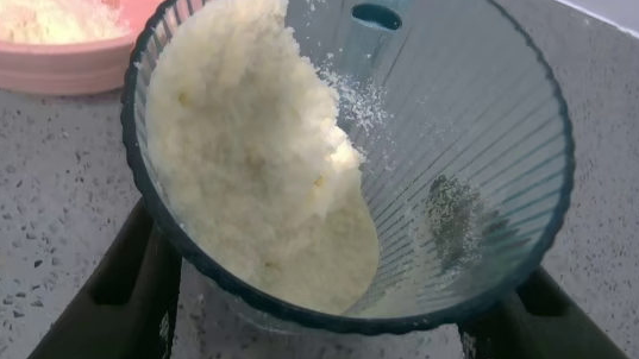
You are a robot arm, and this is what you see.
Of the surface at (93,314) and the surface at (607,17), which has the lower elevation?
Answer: Of the surface at (93,314) and the surface at (607,17), the surface at (607,17) is lower.
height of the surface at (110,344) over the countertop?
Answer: Measured up from the countertop, the surface at (110,344) is at 103 mm.
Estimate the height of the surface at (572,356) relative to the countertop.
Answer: Relative to the countertop, the height of the surface at (572,356) is 129 mm.
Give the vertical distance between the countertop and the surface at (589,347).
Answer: Relative to the countertop, the height of the surface at (589,347) is 130 mm.
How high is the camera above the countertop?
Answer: The camera is 180 mm above the countertop.
